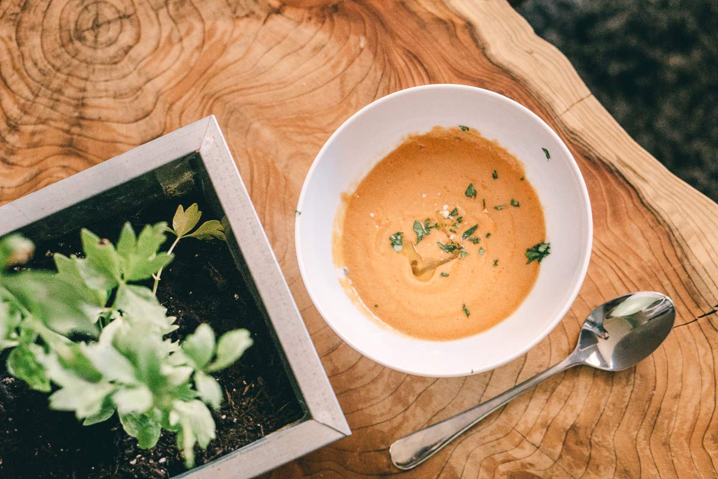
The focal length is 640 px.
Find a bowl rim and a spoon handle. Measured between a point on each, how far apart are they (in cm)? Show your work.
Bowl rim: at (572, 169), depth ≈ 32.9 cm
Spoon handle: at (459, 422), depth ≈ 35.6 cm
Offset across the image ≈ 14.9 cm
Depth offset = 35.6 − 32.9 = 2.7 cm
Straight-line distance = √(offset across the image² + depth offset²) = √(14.9² + 2.7²) = 15.1 cm
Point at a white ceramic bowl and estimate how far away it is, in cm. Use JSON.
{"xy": [382, 141], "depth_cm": 36.3}
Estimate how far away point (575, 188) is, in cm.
33.2
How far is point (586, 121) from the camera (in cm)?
36.7
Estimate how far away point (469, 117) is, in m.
0.35
